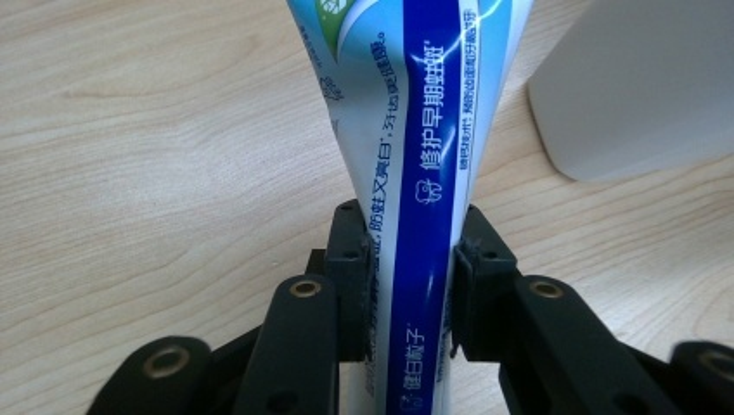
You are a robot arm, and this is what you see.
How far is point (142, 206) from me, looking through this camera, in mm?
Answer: 178 mm
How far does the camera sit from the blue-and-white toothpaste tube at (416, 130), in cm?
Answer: 7.6 cm
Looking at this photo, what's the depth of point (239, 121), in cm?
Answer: 18.9 cm
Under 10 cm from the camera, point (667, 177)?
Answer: No
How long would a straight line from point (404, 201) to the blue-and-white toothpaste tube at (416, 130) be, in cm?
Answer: 1.5 cm
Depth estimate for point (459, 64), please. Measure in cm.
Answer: 7.3 cm
